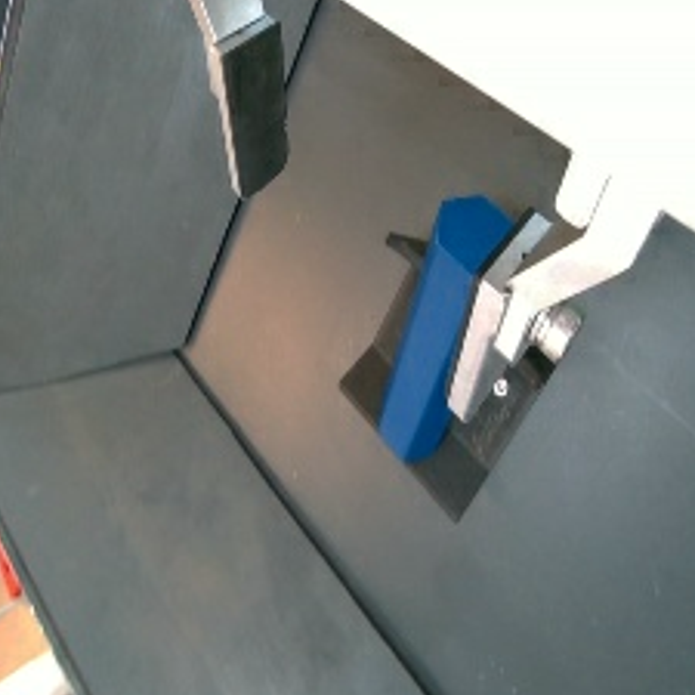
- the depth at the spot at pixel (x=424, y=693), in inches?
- 15.9 in
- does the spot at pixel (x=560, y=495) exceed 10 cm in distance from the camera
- yes
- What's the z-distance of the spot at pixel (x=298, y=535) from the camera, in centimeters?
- 44.2 cm
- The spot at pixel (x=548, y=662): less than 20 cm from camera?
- no
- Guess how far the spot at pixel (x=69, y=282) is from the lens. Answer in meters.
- 0.459 m
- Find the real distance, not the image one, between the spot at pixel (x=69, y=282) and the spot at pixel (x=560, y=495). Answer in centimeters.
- 45.7 cm
